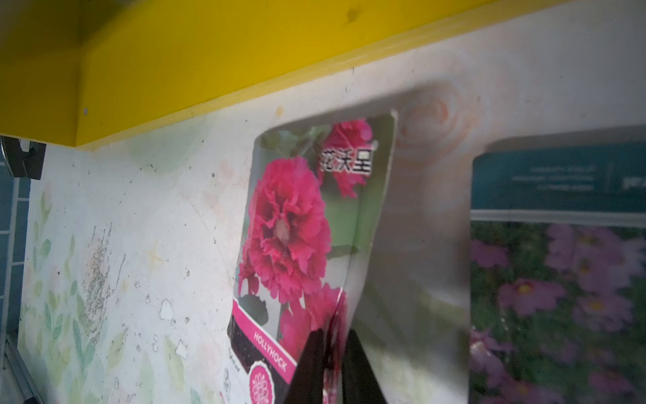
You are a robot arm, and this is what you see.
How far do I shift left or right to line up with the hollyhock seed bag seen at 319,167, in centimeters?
0.4 cm left
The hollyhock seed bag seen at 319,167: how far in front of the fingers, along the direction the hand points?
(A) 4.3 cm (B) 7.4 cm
(A) 4.3 cm
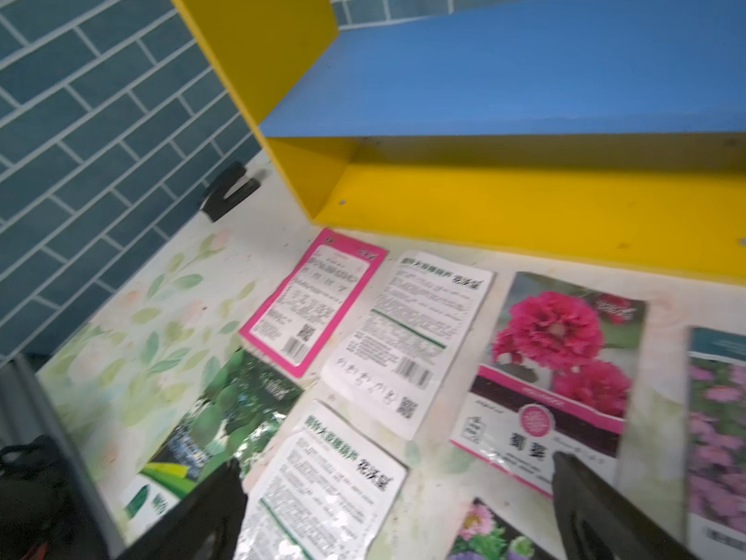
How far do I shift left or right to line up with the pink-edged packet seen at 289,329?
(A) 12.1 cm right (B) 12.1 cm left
(B) 12.1 cm left
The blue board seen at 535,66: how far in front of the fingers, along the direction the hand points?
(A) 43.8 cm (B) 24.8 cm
(B) 24.8 cm
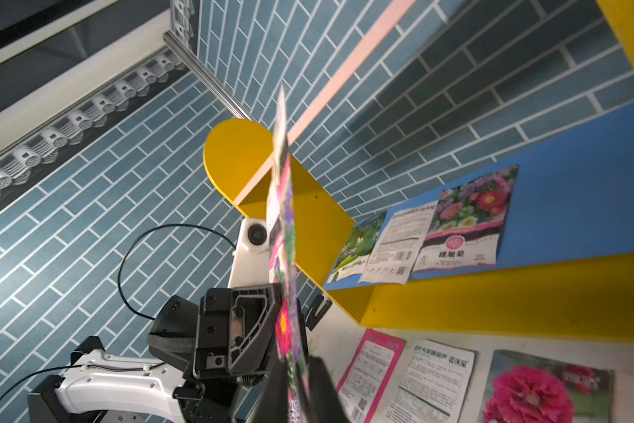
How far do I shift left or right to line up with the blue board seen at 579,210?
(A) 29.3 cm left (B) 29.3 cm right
(B) 29.3 cm right
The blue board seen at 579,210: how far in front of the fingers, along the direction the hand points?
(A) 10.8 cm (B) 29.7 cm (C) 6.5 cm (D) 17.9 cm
(D) 17.9 cm
